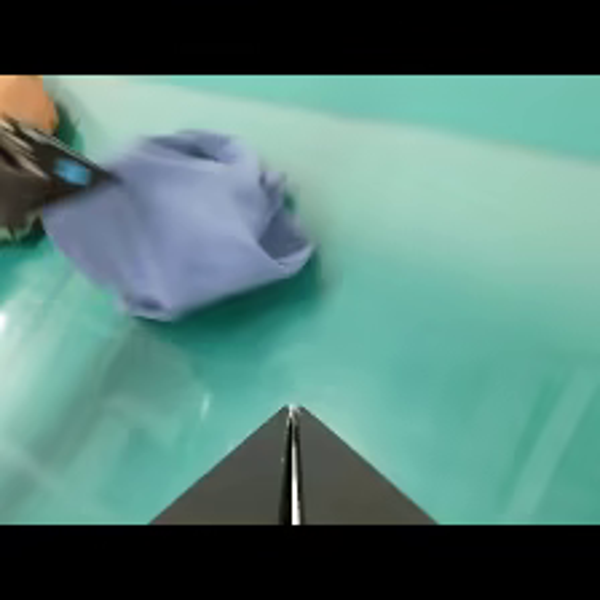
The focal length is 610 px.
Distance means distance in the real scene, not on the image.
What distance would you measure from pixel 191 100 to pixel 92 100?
148mm

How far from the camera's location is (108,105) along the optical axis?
0.773 m

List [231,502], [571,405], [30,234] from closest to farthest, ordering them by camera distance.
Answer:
1. [231,502]
2. [571,405]
3. [30,234]

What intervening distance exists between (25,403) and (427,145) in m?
0.470

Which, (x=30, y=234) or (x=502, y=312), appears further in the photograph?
(x=30, y=234)

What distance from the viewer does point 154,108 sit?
0.743 meters

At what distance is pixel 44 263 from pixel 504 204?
0.486 meters

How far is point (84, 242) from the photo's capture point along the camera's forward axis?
1.719 ft

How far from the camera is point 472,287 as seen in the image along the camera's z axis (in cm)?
51.7

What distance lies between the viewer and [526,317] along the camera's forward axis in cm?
49.3

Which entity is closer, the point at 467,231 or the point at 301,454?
the point at 301,454

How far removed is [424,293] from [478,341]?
63 mm

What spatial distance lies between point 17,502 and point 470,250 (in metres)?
0.468

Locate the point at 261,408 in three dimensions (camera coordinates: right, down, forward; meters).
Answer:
(0.001, 0.065, 0.531)

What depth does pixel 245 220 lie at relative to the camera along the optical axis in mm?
524

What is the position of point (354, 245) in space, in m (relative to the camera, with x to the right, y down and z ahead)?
(0.088, -0.082, 0.572)

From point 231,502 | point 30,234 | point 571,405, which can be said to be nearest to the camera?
point 231,502

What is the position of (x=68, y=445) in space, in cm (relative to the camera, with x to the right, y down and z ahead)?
(-18.2, 10.7, 58.3)

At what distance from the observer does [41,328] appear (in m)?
0.655

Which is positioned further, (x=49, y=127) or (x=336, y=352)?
(x=49, y=127)

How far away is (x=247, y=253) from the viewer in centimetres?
50.3

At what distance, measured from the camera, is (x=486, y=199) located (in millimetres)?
548

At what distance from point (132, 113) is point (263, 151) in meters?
0.200
